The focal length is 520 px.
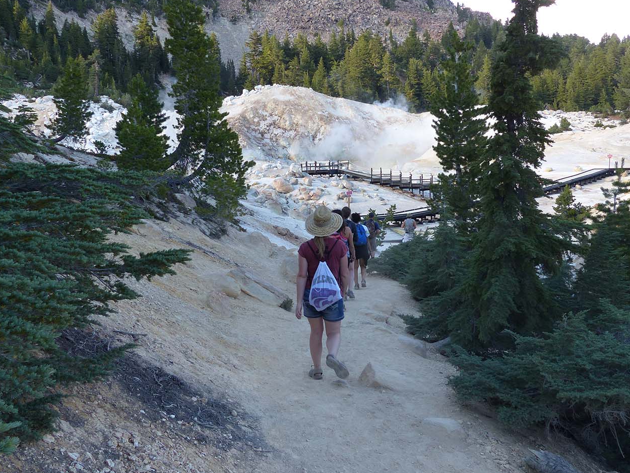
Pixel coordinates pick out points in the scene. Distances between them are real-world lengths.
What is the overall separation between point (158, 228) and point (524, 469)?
10128 millimetres

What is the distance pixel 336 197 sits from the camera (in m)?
40.2

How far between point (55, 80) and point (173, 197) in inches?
2112

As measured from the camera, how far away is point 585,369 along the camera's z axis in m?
5.45

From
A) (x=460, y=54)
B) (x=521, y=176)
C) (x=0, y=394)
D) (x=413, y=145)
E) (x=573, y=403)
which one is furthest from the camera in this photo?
(x=413, y=145)

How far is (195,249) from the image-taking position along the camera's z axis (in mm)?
12446

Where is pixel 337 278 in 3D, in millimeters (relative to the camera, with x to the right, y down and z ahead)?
(270, 488, 6051)

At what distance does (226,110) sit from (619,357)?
205 ft

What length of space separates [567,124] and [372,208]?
43.2m

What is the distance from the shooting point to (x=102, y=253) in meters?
3.99

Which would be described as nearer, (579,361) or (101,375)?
(101,375)

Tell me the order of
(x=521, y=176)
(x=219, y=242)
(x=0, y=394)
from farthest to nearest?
(x=219, y=242) → (x=521, y=176) → (x=0, y=394)

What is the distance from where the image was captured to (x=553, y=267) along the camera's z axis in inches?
332

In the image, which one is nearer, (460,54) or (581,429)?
(581,429)

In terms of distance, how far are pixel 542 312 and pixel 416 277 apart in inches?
209

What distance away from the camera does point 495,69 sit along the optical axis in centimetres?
847

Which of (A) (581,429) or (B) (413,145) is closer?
(A) (581,429)

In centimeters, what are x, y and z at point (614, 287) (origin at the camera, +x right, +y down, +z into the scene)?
(476, 80, 810)

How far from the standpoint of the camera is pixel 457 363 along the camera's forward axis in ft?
20.1

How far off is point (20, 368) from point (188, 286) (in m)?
6.55

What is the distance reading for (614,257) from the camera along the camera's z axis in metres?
8.56

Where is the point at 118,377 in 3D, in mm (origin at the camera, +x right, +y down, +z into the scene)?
(-1686, 1212, 4544)

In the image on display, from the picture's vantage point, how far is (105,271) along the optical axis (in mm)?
4074
